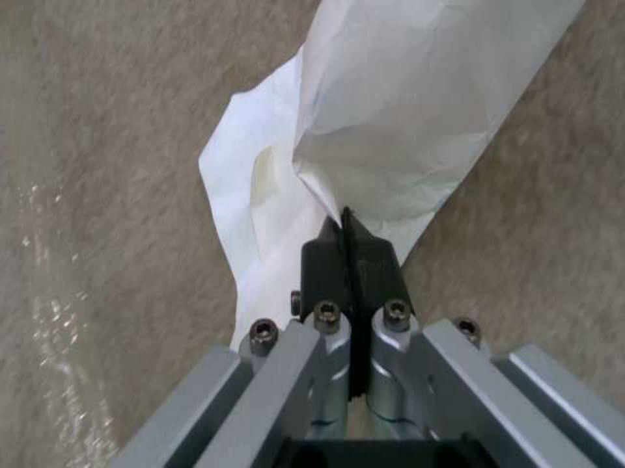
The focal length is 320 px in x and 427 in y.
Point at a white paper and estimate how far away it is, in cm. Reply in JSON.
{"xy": [372, 124], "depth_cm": 12.4}
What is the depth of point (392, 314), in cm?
9.0
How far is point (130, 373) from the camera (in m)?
0.218
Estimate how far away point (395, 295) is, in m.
0.101
